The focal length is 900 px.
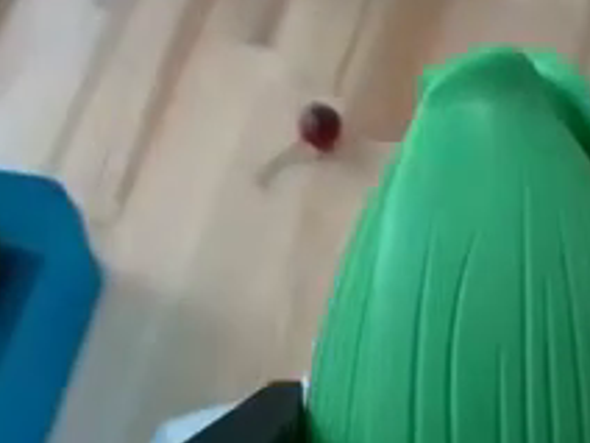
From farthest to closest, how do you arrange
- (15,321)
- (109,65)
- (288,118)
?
(109,65), (288,118), (15,321)

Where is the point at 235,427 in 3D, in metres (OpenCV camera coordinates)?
(-0.006, 0.021, 0.092)

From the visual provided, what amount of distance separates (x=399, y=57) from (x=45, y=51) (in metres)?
0.205

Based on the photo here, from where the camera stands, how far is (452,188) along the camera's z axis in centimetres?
9.1

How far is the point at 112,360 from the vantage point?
0.458 metres

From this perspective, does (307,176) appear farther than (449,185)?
Yes

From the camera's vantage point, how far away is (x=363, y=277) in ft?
0.307

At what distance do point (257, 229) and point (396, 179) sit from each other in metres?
0.384

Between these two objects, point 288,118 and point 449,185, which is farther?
point 288,118

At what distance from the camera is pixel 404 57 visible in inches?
20.23

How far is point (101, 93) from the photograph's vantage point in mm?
533

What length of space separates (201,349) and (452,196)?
1.226ft

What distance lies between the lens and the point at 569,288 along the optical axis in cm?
8.5

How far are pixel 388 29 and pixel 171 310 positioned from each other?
20.3cm

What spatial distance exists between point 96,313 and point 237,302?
72 mm

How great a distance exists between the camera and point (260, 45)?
1.745 ft

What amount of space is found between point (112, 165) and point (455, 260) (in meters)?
0.438

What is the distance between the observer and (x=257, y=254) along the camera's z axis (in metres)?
0.472

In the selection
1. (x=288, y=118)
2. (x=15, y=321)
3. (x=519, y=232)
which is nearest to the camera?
(x=519, y=232)

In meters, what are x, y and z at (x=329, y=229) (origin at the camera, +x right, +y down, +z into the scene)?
(0.019, 0.005, 0.472)

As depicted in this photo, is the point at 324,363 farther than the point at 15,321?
No

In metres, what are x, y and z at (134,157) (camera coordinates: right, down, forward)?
(-0.084, -0.034, 0.510)

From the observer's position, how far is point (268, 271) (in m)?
0.467
